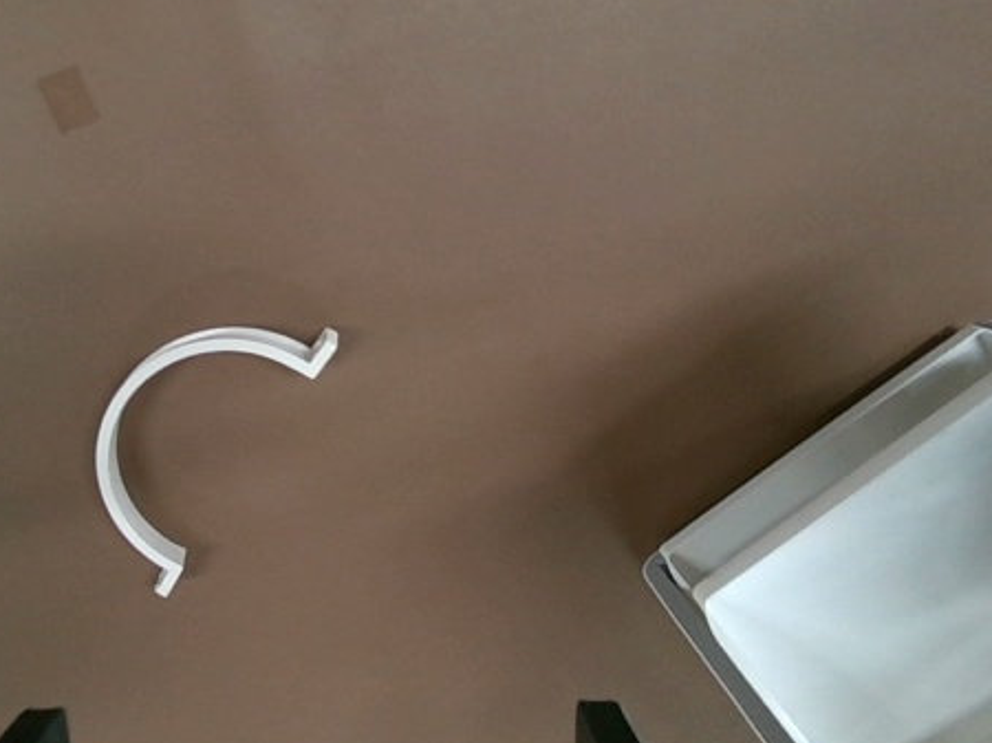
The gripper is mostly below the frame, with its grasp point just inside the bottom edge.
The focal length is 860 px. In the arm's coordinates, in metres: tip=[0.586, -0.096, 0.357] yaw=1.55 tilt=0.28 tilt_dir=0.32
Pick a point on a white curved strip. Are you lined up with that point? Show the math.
White curved strip: pixel (234, 338)
Where the gripper would land: (301, 292)
Offset right in the picture ≈ -0.040 m
Offset up in the picture ≈ -0.022 m
Picture right, in the arm's axes = (cos(yaw), sin(yaw)) = (cos(1.55), sin(1.55)) = (0.021, 1.000)
Picture up, in the arm's axes = (-sin(yaw), cos(yaw)) = (-1.000, 0.021)
Move = offset right × picture right + offset up × picture up = -0.040 × (0.021, 1.000) + (-0.022) × (-1.000, 0.021) = (0.021, -0.040) m
New position = tip + move = (0.586, -0.096) + (0.021, -0.040) = (0.607, -0.136) m
Length of the move = √(0.021² + (-0.040)²) = 0.045 m
Lined up (within 0.02 m)? 0.045 ≥ 0.02, so no
